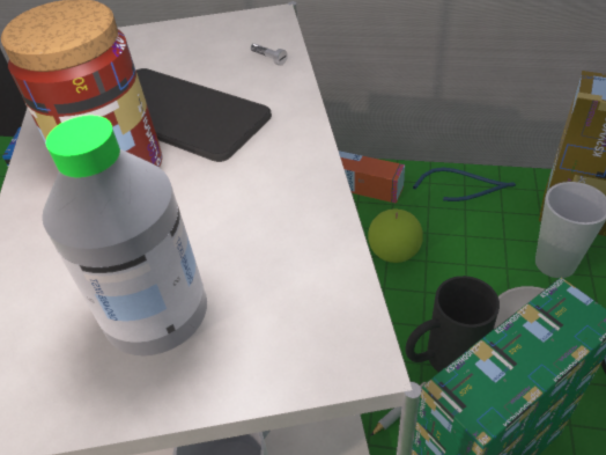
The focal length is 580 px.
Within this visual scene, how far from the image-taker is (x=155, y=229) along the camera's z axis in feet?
0.940

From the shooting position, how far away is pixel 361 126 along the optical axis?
126.8 cm

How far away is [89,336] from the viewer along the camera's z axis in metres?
0.357

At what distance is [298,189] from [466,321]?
1.138 feet

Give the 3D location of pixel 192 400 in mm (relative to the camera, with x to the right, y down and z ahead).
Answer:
(-61, 95, 323)

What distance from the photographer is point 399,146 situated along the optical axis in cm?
128.9

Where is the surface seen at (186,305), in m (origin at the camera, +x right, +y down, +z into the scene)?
(-0.067, 0.045, 0.335)

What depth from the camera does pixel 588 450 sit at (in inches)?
23.63

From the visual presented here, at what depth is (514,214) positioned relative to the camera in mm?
835

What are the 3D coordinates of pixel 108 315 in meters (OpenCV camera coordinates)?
(-0.106, 0.048, 0.317)

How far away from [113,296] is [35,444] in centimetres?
9.2

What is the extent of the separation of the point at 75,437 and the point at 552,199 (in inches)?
24.10

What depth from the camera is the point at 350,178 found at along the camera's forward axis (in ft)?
2.853

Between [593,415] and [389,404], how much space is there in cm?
41.3

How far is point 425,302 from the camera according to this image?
742 mm

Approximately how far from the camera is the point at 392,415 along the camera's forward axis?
2.070ft
